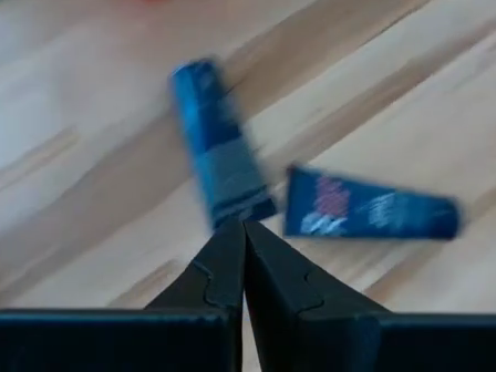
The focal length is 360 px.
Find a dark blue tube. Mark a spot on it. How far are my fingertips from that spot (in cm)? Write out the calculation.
Where the fingertips would meet: pixel (238, 239), depth ≈ 11.0 cm
Dark blue tube: pixel (341, 207), depth ≈ 22.7 cm
Ahead = object depth − fingertip depth = 22.7 − 11.0 = 11.7 cm
Right of the fingertips ≈ 7.7 cm
Down from the fingertips ≈ 0.1 cm
Distance = √(ahead² + right² + down²) = √(11.7² + 7.7² + 0.1²) = 14.0 cm
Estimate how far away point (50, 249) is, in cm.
21.0
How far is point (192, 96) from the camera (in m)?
0.210
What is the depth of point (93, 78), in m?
0.223
